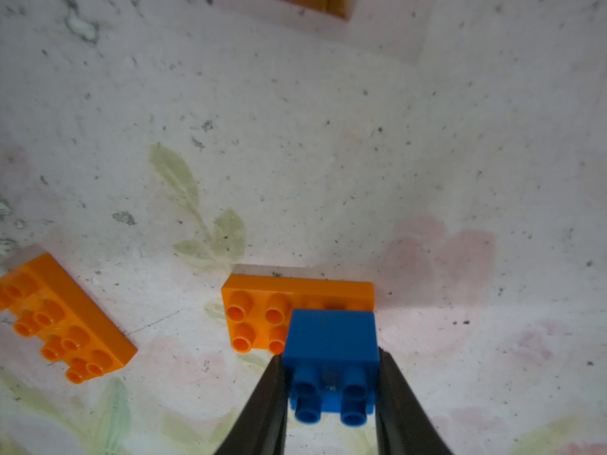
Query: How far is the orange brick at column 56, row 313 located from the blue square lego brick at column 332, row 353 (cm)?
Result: roughly 13.3cm
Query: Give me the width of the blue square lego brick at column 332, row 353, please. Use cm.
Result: roughly 3.1cm
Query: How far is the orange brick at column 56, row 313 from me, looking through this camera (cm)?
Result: roughly 11.9cm
